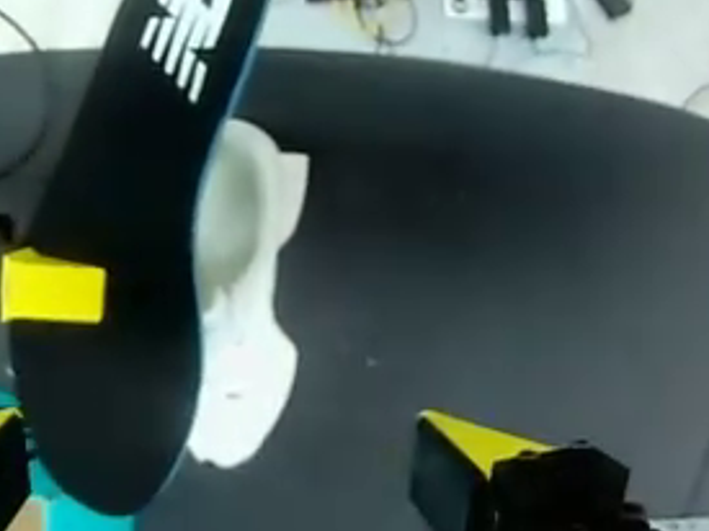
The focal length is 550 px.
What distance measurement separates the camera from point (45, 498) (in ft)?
1.143

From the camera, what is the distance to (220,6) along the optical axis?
18.5 centimetres

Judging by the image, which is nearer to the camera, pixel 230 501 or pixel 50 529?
pixel 50 529

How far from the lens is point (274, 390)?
45.4 cm

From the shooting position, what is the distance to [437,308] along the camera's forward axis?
1.533 feet

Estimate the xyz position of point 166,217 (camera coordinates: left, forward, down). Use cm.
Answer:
(6.8, 18.8, -1.7)

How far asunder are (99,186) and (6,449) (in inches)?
5.00

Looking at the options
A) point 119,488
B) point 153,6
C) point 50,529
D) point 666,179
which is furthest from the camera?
point 666,179

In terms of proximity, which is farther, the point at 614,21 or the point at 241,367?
the point at 614,21

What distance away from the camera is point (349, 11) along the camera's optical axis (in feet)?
3.607

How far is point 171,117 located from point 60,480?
17.1 centimetres

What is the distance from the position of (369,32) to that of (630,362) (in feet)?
2.947

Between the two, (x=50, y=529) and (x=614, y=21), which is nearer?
(x=50, y=529)

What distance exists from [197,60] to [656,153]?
42.8cm

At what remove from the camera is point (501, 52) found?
1076 millimetres

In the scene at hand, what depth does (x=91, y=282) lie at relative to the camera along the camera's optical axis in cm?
18.7

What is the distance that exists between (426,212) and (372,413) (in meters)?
0.181

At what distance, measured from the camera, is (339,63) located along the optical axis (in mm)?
467

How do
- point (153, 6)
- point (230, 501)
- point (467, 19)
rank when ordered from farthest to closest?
point (467, 19) > point (230, 501) > point (153, 6)

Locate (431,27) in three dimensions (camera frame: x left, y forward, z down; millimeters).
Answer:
(-185, 1084, -499)

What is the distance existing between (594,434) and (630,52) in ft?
3.445

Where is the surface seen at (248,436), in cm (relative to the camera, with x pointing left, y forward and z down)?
(8.4, 44.0, 14.6)

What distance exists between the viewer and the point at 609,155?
1.468 ft
